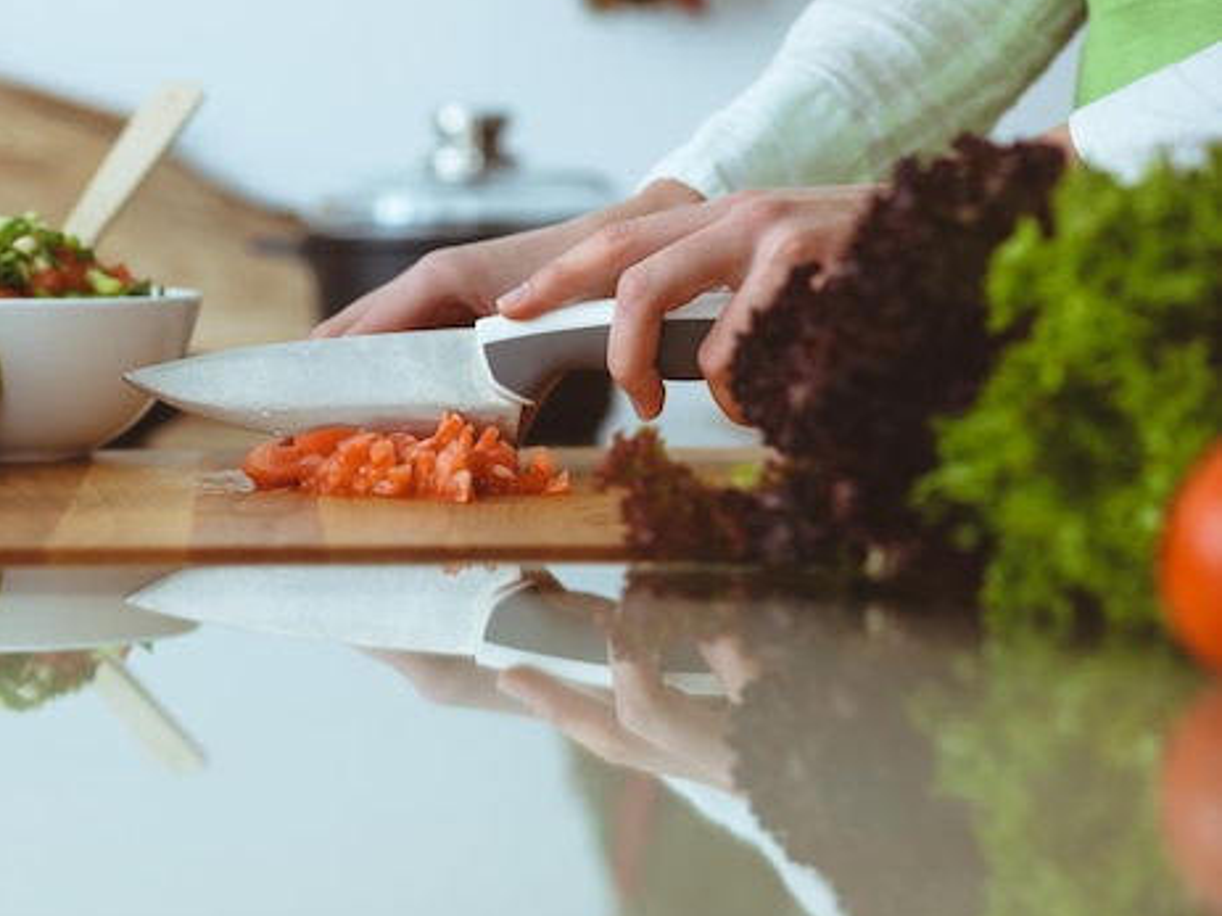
(1) The diced tomato pile at (405, 463) — real length? Use a full sentence.
Solution: The real-world length of the diced tomato pile at (405, 463) comes to approximately 0.13 m.
(2) Planning a pinch grasp on the cooking pot at (455, 217): how wide is it? Use a full sentence.
Solution: To fit around the cooking pot at (455, 217), the fingers should spread 0.22 m.
(3) Out of the diced tomato pile at (405, 463) and the leafy green vegetable at (885, 355), which is closer in? Use a full sentence.
Solution: In the depth comparison of the diced tomato pile at (405, 463) and the leafy green vegetable at (885, 355), the closer one is the leafy green vegetable.
(4) What width must the gripper clear to close on the knife at (418, 373)? Tell me briefly.
Solution: The breadth of the knife at (418, 373) is about 0.04 m.
(5) Find which of the cooking pot at (455, 217) and the white bowl at (54, 370) lies farther from the camera. Use a full sentence.
Solution: Of the cooking pot at (455, 217) and the white bowl at (54, 370), the one farther from the camera is the cooking pot.
